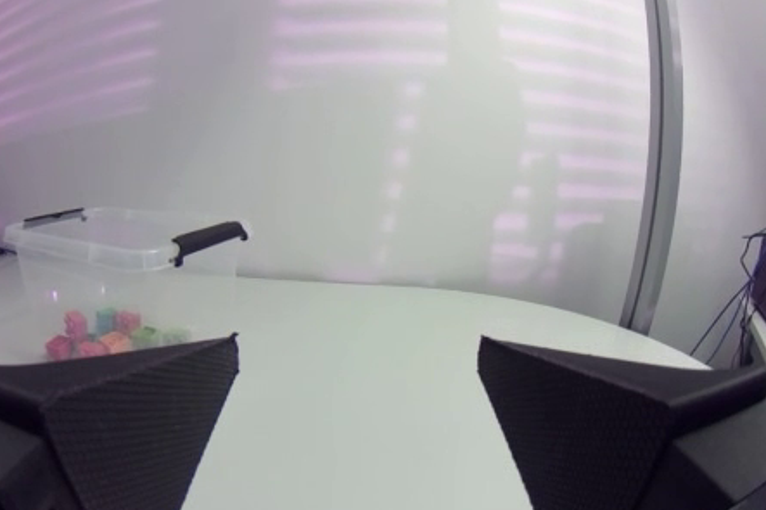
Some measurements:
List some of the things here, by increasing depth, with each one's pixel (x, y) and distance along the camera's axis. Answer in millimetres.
- clear plastic storage box: [101, 280], 301 mm
- small colorful block: [125, 322], 316 mm
- small colorful block: [146, 337], 317 mm
- small colorful block: [104, 324], 326 mm
- small colorful block: [114, 341], 331 mm
- small colorful block: [76, 325], 343 mm
- small colorful block: [59, 348], 373 mm

